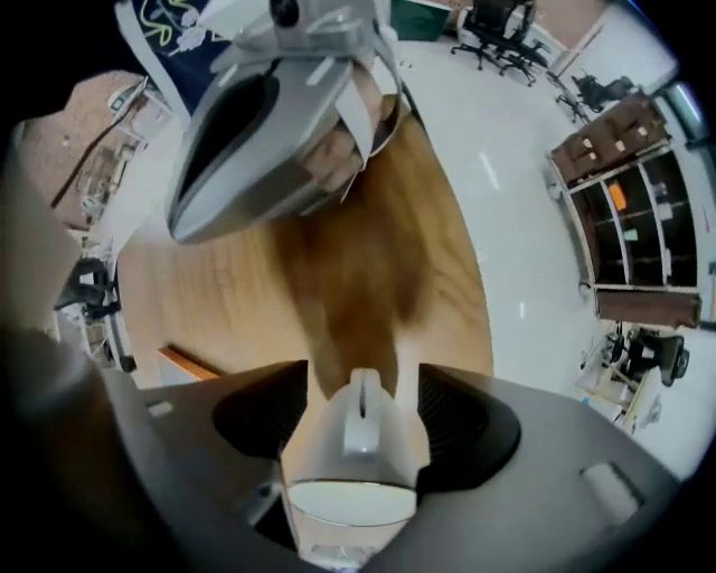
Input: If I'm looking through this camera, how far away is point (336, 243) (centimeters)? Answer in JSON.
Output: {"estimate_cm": 15.4}
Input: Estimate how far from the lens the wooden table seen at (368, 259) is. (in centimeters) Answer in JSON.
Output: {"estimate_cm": 15.3}
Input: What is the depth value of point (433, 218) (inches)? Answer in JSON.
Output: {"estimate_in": 5.9}
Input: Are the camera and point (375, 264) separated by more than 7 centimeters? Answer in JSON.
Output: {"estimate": true}
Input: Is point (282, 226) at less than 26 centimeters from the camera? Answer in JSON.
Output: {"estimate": true}
